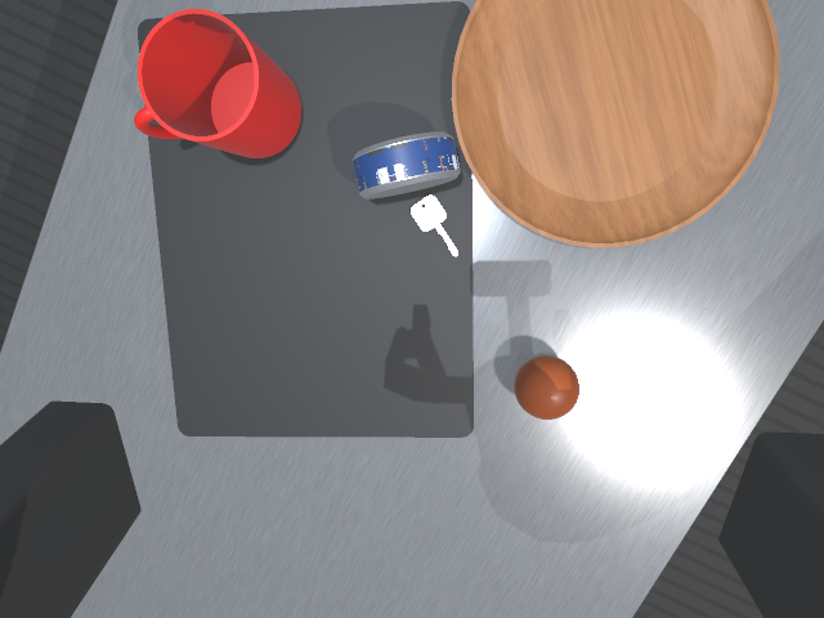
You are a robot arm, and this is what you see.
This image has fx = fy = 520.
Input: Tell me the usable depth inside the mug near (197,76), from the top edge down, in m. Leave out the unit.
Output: 0.11
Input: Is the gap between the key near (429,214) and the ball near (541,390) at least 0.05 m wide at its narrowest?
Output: Yes
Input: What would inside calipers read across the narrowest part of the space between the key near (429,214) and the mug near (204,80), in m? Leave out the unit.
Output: 0.12
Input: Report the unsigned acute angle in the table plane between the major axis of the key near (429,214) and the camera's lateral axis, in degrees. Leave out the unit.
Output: 56
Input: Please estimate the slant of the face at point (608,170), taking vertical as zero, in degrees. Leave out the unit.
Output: 90
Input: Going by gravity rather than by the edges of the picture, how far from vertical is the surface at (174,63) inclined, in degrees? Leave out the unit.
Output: 0
